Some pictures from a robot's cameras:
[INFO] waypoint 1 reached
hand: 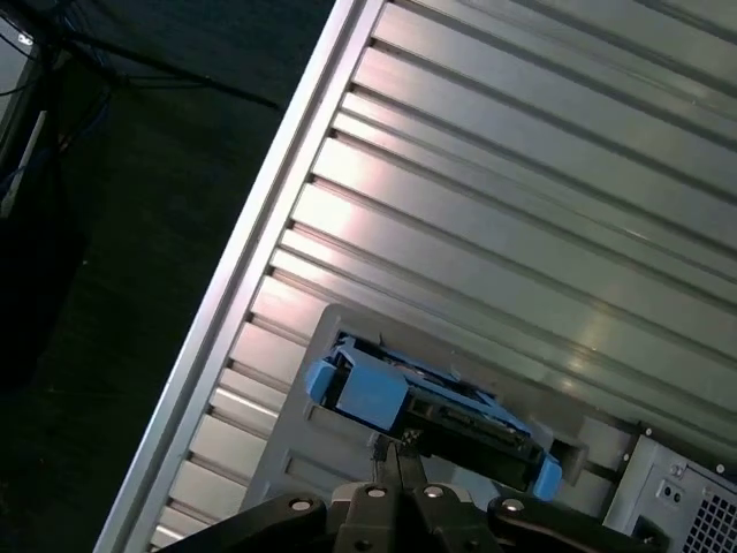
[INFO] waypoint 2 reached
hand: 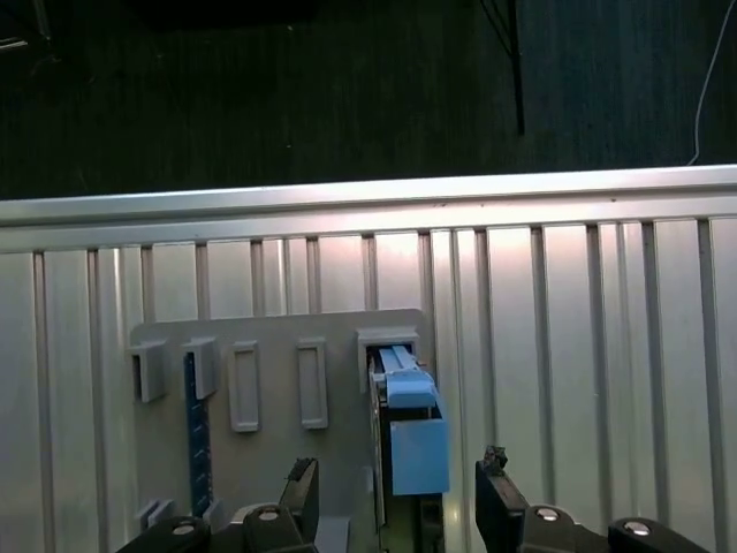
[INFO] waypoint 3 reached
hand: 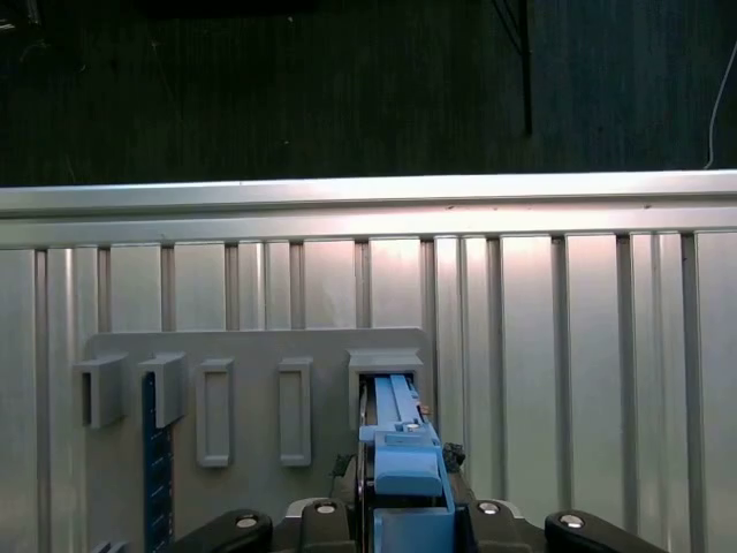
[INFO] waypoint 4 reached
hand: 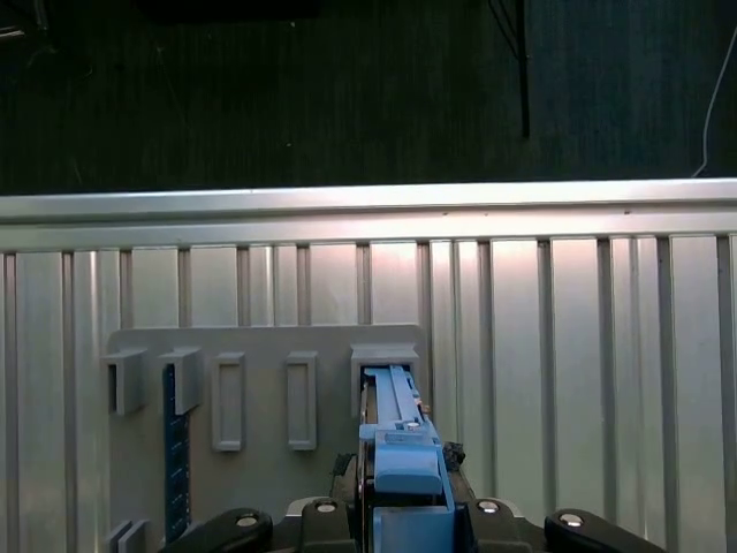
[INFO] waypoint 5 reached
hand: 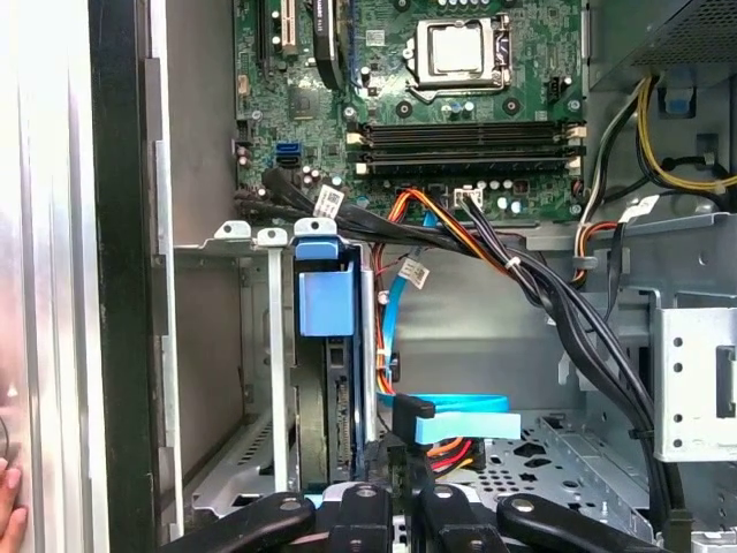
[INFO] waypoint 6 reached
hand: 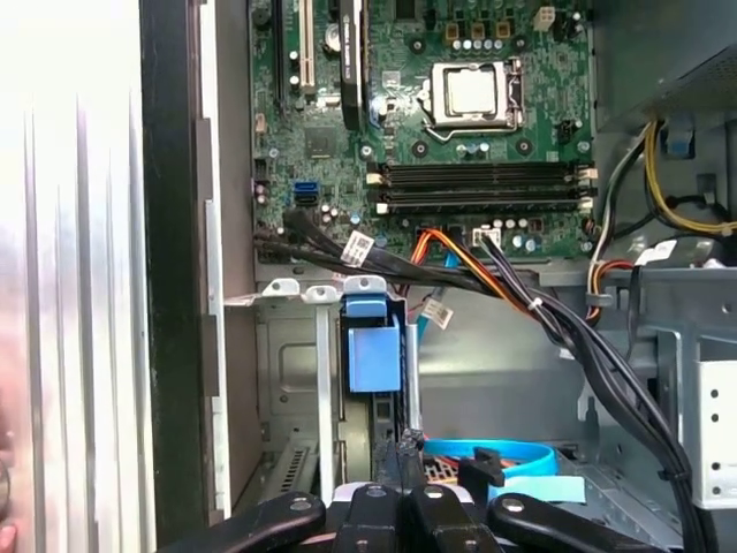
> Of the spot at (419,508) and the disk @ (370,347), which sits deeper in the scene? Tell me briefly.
I think the disk @ (370,347).
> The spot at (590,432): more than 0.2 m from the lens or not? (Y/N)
Y
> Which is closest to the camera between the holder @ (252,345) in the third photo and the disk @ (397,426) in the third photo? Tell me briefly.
The nearer one is the disk.
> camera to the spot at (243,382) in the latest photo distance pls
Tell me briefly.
I'd estimate 0.294 m.
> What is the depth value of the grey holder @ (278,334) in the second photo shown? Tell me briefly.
The camera is 0.312 m from the grey holder @ (278,334) in the second photo shown.
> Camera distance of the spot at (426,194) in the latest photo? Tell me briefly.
Roughly 0.321 m from the viewpoint.
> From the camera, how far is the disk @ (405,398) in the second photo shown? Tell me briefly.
Maybe 0.159 m.
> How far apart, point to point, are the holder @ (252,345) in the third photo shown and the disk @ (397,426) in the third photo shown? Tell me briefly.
I get 0.141 m.
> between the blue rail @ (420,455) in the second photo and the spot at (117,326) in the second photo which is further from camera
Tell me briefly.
Probably the spot at (117,326) in the second photo.
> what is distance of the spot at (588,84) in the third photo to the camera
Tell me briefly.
Looks like 1.103 m.
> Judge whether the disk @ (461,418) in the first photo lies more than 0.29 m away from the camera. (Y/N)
N
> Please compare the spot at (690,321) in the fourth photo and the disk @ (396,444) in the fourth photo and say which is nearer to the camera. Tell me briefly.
It looks like the disk @ (396,444) in the fourth photo is nearer.
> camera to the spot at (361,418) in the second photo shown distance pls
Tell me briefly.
About 0.311 m.
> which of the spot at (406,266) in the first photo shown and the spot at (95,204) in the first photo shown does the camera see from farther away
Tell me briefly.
That would be the spot at (95,204) in the first photo shown.
